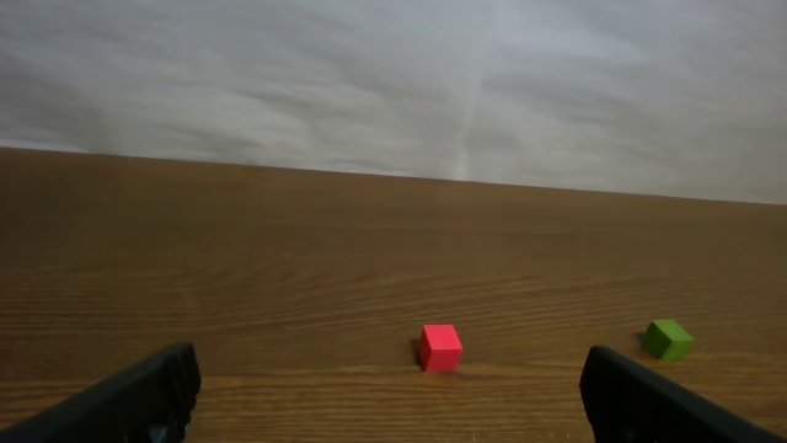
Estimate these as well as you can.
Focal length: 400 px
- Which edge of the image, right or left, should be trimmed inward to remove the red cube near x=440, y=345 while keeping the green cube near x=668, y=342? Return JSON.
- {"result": "left"}
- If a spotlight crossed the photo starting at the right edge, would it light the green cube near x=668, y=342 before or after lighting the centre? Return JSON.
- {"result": "before"}
